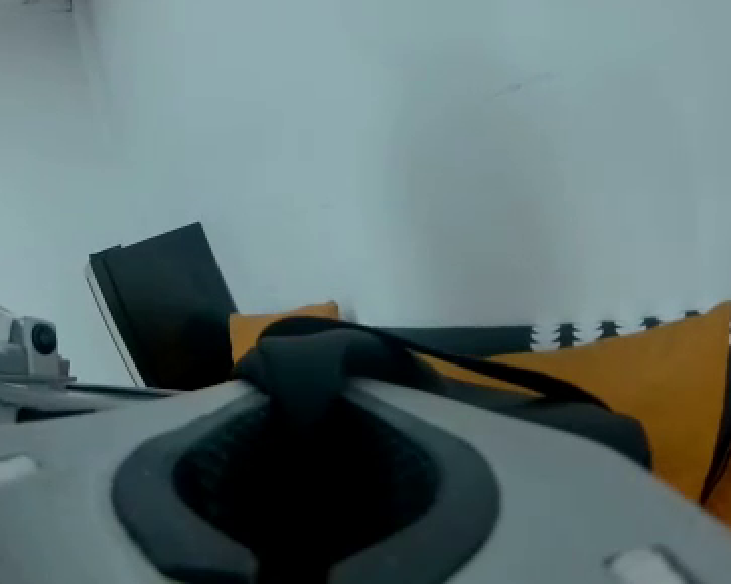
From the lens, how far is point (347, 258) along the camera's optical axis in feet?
2.177

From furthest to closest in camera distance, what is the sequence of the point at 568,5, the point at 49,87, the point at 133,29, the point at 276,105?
the point at 49,87
the point at 133,29
the point at 276,105
the point at 568,5

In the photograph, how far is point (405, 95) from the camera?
16.97 inches

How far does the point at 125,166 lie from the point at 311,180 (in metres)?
1.181

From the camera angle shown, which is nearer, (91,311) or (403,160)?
(403,160)

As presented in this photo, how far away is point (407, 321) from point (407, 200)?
0.843 feet

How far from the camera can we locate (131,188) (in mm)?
1145

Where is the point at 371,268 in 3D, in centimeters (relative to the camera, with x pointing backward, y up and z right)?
(-64.3, 4.8, 1.3)

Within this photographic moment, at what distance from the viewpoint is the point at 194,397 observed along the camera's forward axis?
84 millimetres

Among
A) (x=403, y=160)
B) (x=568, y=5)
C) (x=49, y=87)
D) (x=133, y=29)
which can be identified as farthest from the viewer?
(x=49, y=87)

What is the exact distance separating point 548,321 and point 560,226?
6.36 inches

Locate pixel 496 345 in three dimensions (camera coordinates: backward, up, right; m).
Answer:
(-0.524, -0.096, 0.224)

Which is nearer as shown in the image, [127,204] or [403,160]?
[403,160]

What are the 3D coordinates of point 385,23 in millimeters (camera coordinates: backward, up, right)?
(-376, 428, 49)

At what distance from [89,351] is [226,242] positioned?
97.3 centimetres

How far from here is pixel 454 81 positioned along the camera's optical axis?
385 mm

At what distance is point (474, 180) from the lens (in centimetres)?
45.0

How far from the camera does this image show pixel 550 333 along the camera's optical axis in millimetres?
479

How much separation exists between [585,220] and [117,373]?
69.80 inches

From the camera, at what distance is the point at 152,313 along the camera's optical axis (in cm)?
82.3

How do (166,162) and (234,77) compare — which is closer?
(234,77)

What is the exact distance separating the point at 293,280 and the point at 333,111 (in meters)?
0.447

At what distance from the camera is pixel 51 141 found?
871 millimetres
